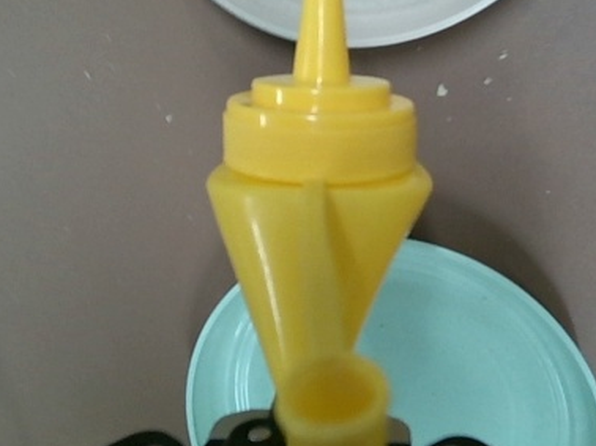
Input: The surface at (14, 125) farther than the surface at (423, 327) by (m)?
Output: 0.054 m
Input: The beige plate seen at (377, 2) farther than the yellow squeeze bottle seen at (320, 215) by (m)?
Output: 0.130 m
Input: The mint-green plate seen at (489, 369) farther than the surface at (322, 404) by (m)?
Output: 0.158 m
Input: The surface at (547, 374) farther than the surface at (271, 333) by (m)?
Output: 0.146 m
Input: How far is it from the surface at (322, 404) over to the beige plate seen at (377, 2) (m)?
Output: 0.179 m
Input: Tell me how far into the scene the surface at (249, 249) sits, measured from the camera. Measure in m.
Output: 0.117 m
Input: If you stretched a string from the mint-green plate seen at (489, 369) straight to the yellow squeeze bottle seen at (320, 215), how long would it be (m)?
Output: 0.197 m
